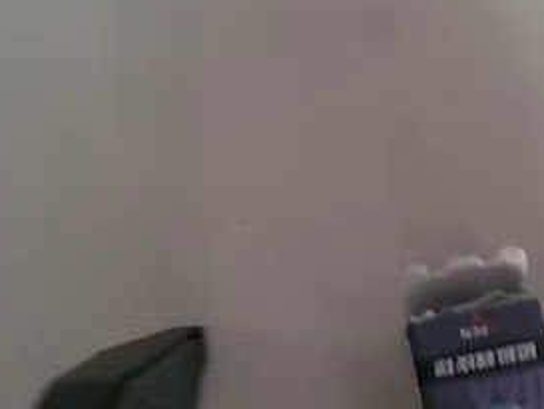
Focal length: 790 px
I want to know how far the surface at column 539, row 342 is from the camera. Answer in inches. 3.3 in
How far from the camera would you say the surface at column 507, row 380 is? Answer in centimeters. 8.4 cm
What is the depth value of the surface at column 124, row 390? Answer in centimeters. 7.4 cm
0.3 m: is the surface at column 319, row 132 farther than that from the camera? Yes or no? No
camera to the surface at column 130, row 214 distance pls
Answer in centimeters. 10.7 cm
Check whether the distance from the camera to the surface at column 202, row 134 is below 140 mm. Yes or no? Yes
